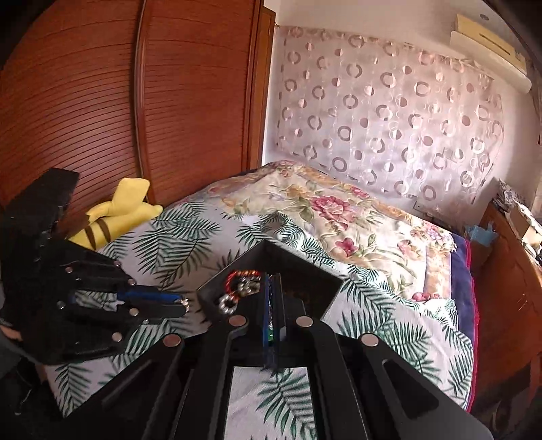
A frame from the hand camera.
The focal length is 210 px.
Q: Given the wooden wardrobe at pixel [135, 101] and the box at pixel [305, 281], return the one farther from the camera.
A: wooden wardrobe
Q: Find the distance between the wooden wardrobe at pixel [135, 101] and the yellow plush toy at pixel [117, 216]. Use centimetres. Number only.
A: 47.8
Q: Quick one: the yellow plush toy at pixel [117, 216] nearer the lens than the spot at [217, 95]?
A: Yep
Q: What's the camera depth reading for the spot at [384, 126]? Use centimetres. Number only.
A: 149.6
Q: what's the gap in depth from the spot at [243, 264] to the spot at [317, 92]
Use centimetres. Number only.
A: 140.4
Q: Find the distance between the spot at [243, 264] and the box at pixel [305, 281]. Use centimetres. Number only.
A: 8.7
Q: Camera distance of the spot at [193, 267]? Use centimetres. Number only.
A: 32.0
